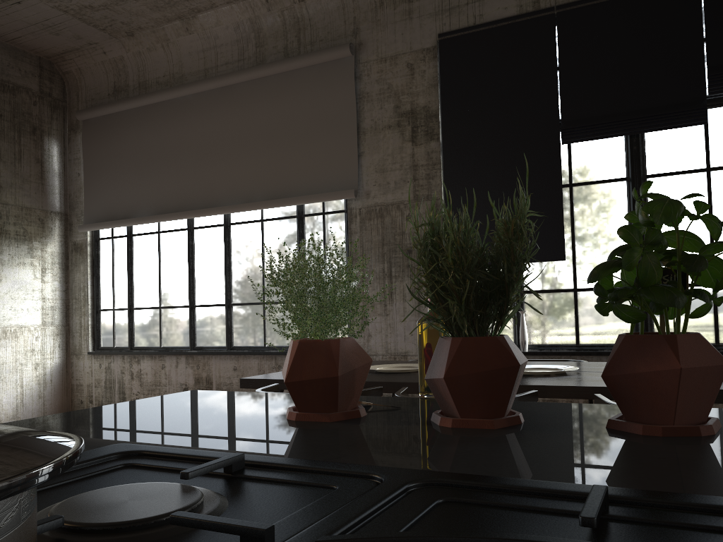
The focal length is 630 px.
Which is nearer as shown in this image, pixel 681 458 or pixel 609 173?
pixel 681 458

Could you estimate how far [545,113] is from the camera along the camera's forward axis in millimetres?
6224

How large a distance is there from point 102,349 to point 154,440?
8.94 meters

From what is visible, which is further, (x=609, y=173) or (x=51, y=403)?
(x=51, y=403)

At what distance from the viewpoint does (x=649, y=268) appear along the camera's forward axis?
0.75 m

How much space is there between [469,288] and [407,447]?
0.24 m

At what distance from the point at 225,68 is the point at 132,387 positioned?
4457 millimetres

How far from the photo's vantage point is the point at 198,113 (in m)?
8.13

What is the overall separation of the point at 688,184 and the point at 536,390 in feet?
11.5

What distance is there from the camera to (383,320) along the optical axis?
6.94 m

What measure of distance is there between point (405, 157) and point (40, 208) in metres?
5.43

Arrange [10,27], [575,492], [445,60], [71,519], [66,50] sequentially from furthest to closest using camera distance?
[66,50] > [10,27] > [445,60] > [575,492] > [71,519]

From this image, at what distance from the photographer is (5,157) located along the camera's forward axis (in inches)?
332

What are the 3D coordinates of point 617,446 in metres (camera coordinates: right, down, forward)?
(0.28, 0.17, 0.68)

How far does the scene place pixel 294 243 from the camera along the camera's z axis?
7.61 m

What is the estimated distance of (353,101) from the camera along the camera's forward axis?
7126mm

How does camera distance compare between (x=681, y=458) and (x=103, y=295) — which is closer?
(x=681, y=458)

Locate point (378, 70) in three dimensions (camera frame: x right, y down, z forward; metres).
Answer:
(0.19, -2.48, 7.04)

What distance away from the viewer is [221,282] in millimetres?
8104

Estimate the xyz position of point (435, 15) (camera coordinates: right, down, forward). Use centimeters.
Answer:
(80, -297, 675)

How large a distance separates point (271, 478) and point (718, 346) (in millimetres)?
5973

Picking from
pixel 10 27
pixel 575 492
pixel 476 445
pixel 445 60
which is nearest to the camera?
pixel 575 492

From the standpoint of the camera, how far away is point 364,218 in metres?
7.08
